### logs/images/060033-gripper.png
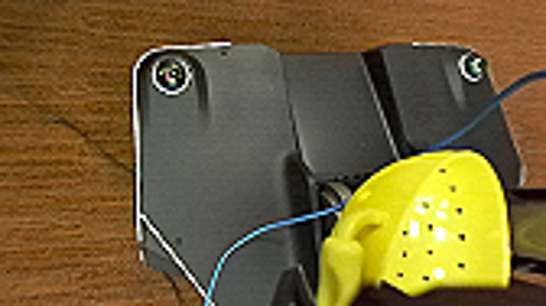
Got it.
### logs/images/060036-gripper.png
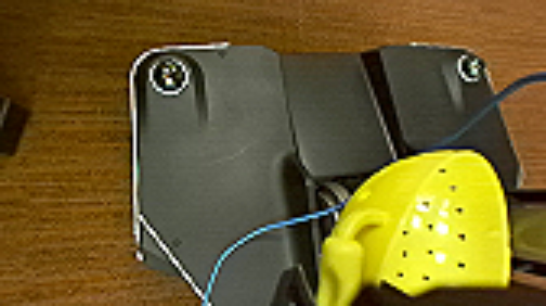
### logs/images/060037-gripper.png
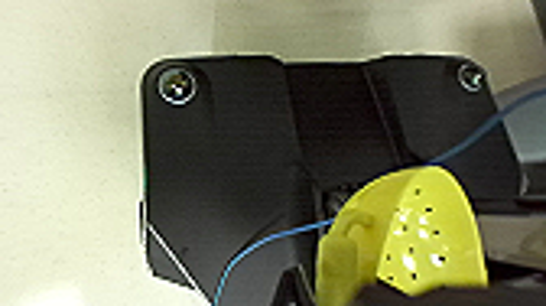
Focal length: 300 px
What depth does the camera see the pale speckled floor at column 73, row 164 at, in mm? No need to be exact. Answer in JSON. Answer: {"value_mm": 664}
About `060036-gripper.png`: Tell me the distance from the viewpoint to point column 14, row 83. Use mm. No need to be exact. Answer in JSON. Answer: {"value_mm": 600}
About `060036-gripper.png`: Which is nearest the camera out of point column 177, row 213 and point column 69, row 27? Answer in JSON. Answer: {"value": "point column 177, row 213"}
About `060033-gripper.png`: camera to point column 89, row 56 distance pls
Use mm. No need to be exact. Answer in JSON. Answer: {"value_mm": 662}
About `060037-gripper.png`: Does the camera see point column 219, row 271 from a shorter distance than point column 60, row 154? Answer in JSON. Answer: {"value": true}
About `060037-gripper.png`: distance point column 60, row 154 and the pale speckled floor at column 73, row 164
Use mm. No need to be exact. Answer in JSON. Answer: {"value_mm": 36}
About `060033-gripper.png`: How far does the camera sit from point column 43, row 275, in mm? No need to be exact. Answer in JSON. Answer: {"value_mm": 579}
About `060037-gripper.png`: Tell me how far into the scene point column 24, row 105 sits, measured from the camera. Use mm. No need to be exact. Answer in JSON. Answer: {"value_mm": 667}
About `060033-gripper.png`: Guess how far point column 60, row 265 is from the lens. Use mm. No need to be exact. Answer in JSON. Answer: {"value_mm": 589}
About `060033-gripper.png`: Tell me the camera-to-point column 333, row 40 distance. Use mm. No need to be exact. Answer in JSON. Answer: {"value_mm": 791}
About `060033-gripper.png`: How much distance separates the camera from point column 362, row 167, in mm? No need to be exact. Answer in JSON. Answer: {"value_mm": 490}
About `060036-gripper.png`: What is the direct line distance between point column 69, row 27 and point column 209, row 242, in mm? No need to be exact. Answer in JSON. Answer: {"value_mm": 598}
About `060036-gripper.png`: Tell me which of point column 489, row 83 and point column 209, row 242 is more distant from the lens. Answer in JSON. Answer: {"value": "point column 489, row 83"}
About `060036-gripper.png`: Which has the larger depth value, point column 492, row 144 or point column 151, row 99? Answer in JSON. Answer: {"value": "point column 492, row 144"}
